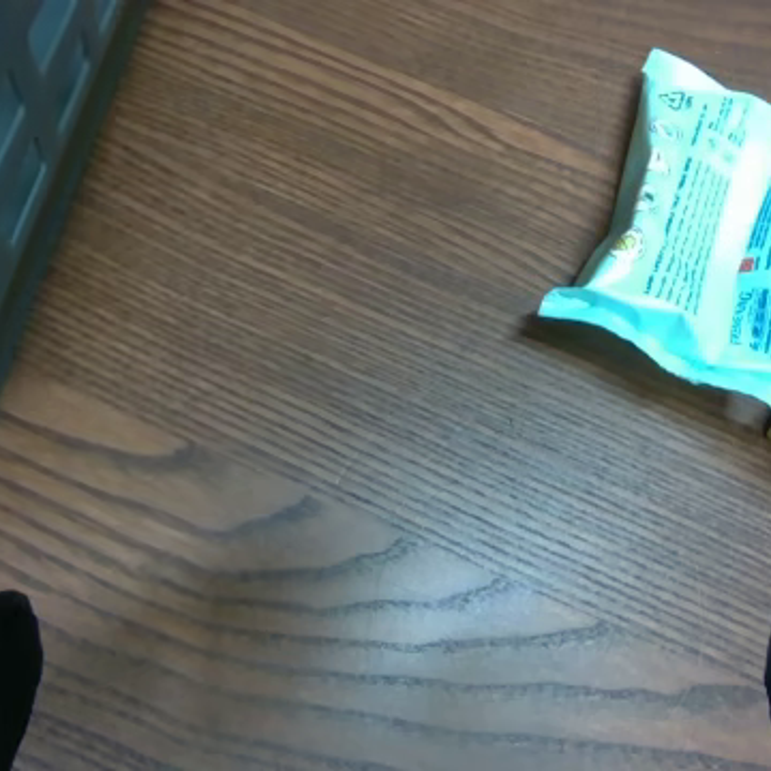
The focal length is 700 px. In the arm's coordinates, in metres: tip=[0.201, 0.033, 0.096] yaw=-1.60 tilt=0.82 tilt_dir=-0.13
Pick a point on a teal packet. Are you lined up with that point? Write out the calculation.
Teal packet: at (739, 172)
Spot straight below the gripper: (344, 640)
Offset right in the picture ≈ 0.127 m
Offset up in the picture ≈ 0.150 m
Picture right, in the arm's axes = (cos(yaw), sin(yaw)) = (cos(-1.60), sin(-1.60)) = (-0.029, -1.000)
Picture up, in the arm's axes = (-sin(yaw), cos(yaw)) = (1.000, -0.029)
Move = offset right × picture right + offset up × picture up = 0.127 × (-0.029, -1.000) + 0.150 × (1.000, -0.029) = (0.146, -0.131) m
Goal = tip + move = (0.201, 0.033) + (0.146, -0.131) = (0.347, -0.098) m
Distance to move = √(0.146² + (-0.131)²) = 0.196 m
Lined up (within 0.02 m)? 0.196 ≥ 0.02, so no
